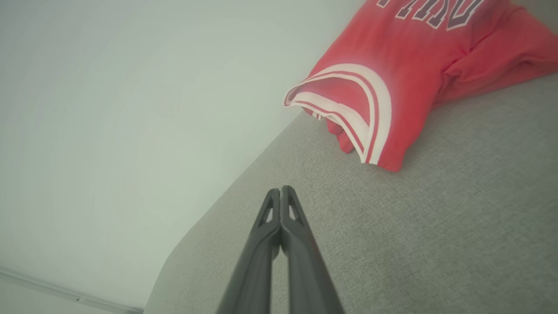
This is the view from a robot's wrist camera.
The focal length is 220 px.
Question: Tell me the distance between the jersey at pixel (418, 66) and the spot at (329, 167). Give it in cm.
Answer: Around 14cm

Question: The spot at (429, 294) — depth, in cm?
Answer: Around 14cm

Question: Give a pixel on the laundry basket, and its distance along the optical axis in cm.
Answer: No laundry basket in view

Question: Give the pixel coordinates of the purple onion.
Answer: Purple onion not visible

